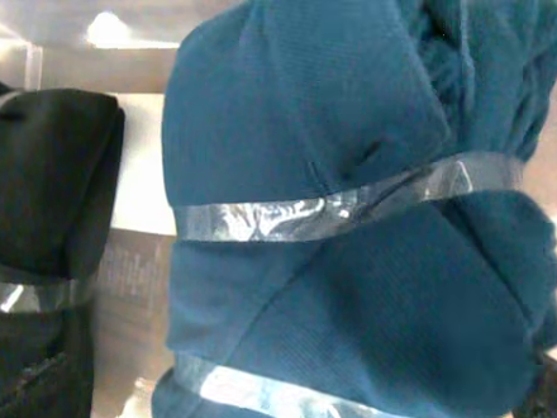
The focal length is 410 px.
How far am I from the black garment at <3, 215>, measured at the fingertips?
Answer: ~147 millimeters
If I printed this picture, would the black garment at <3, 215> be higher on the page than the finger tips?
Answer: yes
